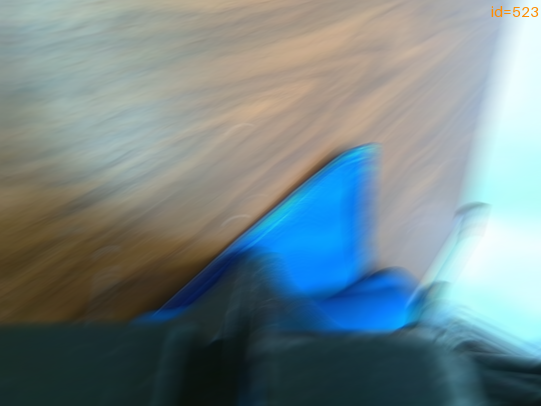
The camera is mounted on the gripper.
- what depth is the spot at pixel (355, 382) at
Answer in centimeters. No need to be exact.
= 3
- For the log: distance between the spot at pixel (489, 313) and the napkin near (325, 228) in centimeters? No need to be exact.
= 72
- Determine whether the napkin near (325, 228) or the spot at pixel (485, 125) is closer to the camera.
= napkin near (325, 228)
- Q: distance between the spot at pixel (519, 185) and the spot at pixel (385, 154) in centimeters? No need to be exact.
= 45
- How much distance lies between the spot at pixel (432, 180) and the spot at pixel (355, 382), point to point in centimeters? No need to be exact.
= 36
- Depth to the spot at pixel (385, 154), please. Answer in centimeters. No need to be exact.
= 23
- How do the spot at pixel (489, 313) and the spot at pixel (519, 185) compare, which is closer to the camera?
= spot at pixel (519, 185)
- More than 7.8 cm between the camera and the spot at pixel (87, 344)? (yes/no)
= no
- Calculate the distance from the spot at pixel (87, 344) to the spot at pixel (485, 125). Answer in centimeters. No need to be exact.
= 56
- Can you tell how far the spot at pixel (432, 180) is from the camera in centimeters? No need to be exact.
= 35
